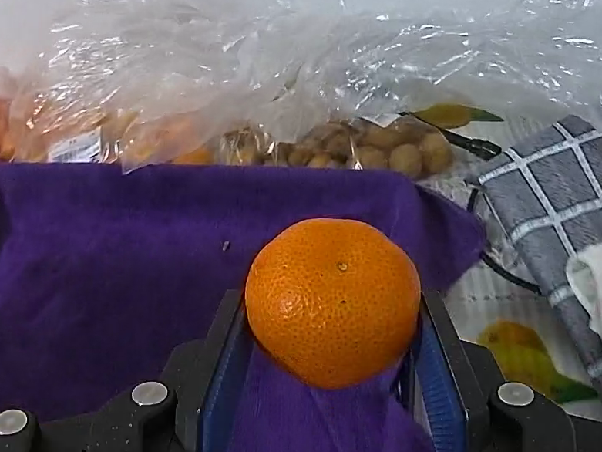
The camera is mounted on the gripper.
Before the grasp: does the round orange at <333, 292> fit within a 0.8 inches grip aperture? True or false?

False

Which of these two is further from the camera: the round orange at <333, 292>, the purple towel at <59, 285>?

The purple towel

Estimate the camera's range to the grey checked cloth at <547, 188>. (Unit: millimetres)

255 millimetres

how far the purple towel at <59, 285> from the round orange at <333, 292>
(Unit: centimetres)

24.3 centimetres

